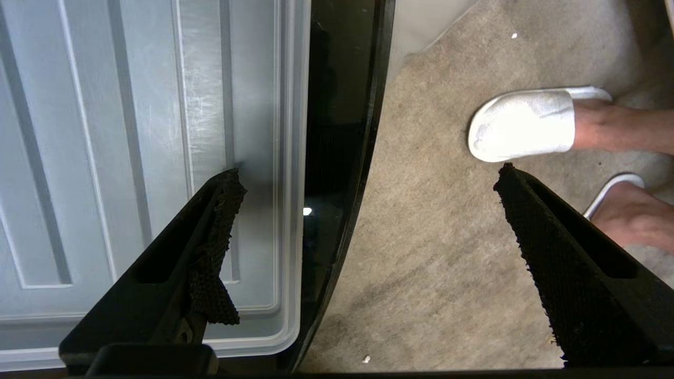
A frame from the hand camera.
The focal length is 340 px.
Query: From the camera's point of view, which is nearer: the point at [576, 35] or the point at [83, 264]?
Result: In this photo, of the point at [576, 35] and the point at [83, 264], the one closer to the camera is the point at [83, 264].
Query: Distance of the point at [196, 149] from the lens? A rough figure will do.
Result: From the viewpoint of this photo, the point at [196, 149] is 12 cm away.
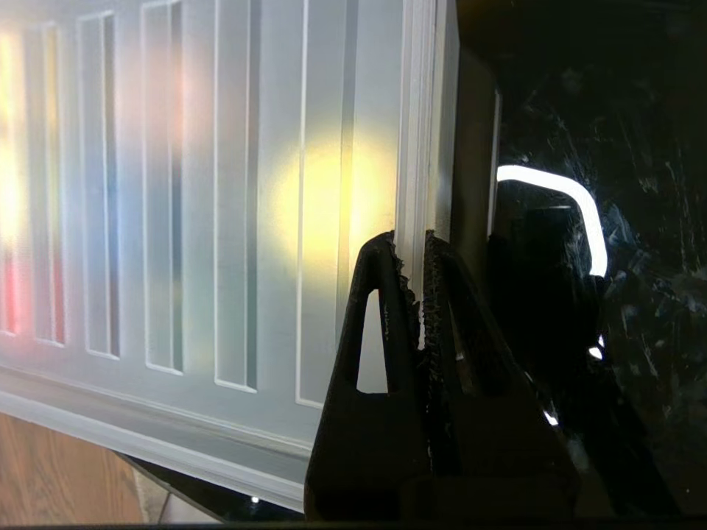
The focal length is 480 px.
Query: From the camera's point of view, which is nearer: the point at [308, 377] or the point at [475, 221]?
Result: In this photo, of the point at [308, 377] and the point at [475, 221], the one closer to the camera is the point at [308, 377].
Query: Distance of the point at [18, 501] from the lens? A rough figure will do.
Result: From the viewpoint of this photo, the point at [18, 501] is 104 cm away.
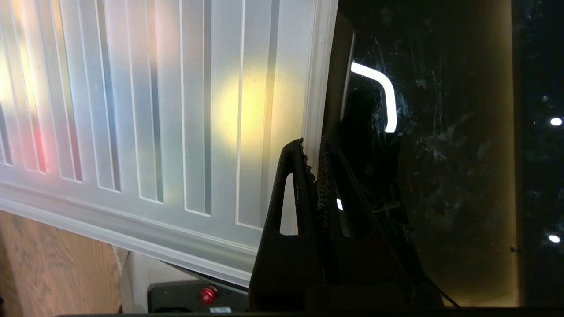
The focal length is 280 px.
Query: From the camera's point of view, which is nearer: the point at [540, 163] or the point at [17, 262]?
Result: In this photo, of the point at [540, 163] and the point at [17, 262], the one closer to the camera is the point at [540, 163].
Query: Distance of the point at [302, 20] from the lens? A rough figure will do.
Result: From the viewpoint of this photo, the point at [302, 20] is 14 cm away.
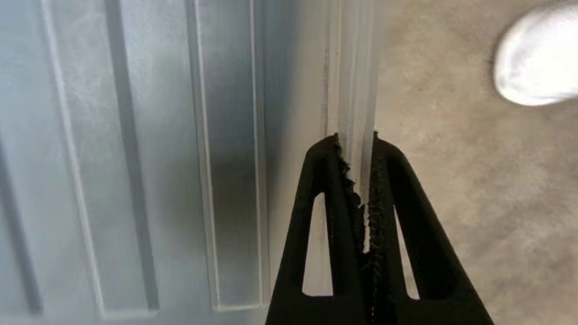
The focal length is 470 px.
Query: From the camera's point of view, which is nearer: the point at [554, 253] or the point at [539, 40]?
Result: In this photo, of the point at [554, 253] and the point at [539, 40], the one closer to the camera is the point at [539, 40].
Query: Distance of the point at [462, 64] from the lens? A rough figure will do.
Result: From the viewpoint of this photo, the point at [462, 64] is 54 cm away.
